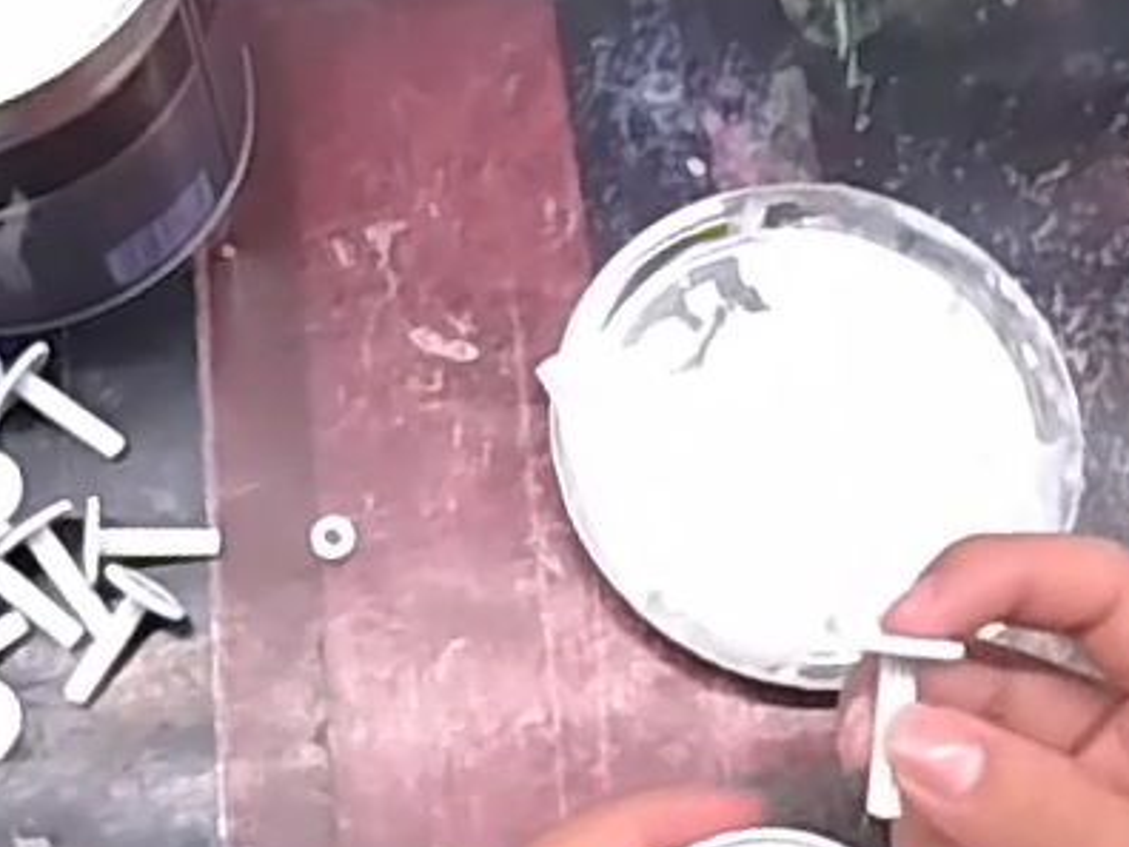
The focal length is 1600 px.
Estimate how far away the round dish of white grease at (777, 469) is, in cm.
40.5
